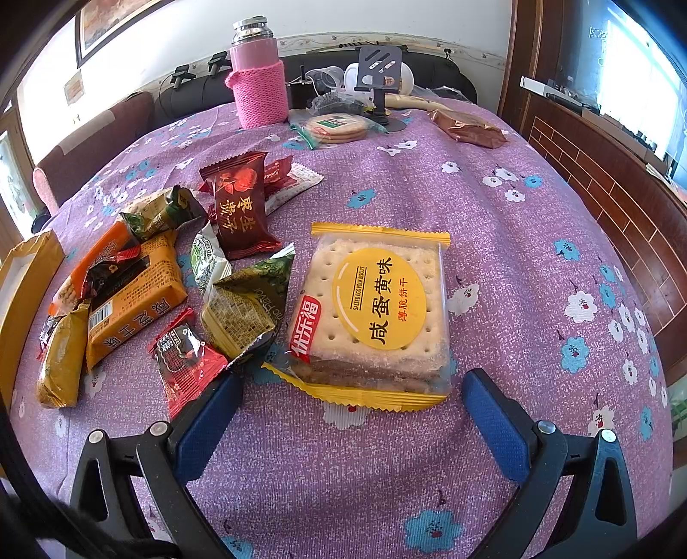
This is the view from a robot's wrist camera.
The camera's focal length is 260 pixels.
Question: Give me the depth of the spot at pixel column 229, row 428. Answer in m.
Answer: around 0.099 m

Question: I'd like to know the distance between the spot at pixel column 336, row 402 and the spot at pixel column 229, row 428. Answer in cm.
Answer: around 5.2 cm

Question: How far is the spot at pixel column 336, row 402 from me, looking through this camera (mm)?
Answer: around 96 mm

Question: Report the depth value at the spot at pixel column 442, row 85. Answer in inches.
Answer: around 37.5 in

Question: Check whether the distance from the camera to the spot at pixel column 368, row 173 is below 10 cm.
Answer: no

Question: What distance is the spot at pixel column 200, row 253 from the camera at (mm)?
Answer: around 130 mm

